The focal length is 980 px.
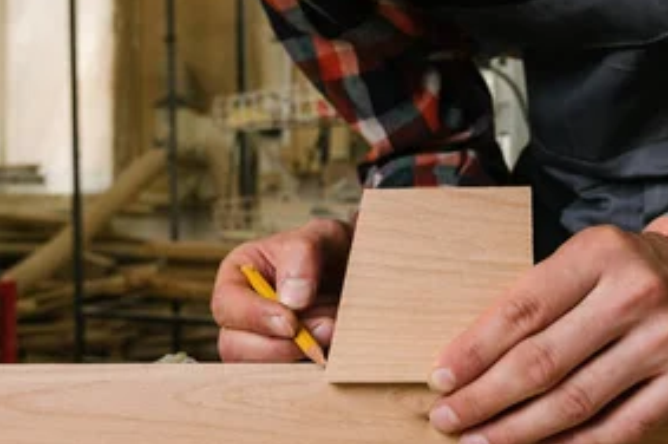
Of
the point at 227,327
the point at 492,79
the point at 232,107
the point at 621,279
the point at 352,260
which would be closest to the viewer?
the point at 621,279

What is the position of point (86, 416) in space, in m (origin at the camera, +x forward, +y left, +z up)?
(0.72, 0.18, -0.14)

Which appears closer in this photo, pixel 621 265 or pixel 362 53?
pixel 621 265

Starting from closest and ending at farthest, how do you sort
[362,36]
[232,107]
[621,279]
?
[621,279]
[362,36]
[232,107]

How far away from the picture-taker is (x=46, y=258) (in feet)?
12.8

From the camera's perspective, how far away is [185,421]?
2.34 ft

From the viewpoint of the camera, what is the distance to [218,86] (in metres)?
4.73

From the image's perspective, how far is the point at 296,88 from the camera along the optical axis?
10.1 feet

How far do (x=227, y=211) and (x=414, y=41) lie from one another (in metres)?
1.94

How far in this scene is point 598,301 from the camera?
2.05 feet

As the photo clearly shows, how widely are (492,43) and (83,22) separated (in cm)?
400

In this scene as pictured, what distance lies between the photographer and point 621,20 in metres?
0.96

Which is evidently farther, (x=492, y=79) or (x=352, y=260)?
(x=492, y=79)

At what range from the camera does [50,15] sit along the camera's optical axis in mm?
4966

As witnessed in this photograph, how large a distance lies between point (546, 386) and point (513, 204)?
160 mm

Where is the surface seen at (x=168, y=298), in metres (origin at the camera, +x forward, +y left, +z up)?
(3.53, 0.58, -0.27)

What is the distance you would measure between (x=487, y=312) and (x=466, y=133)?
2.06ft

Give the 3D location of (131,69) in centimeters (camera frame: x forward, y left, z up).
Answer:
(480, 98, 74)

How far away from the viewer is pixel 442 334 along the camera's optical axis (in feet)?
2.24

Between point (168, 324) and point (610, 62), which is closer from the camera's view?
point (610, 62)

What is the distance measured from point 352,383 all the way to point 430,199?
16cm

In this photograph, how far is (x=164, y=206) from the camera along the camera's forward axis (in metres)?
4.72

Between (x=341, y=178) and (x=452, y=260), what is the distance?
2.54 meters
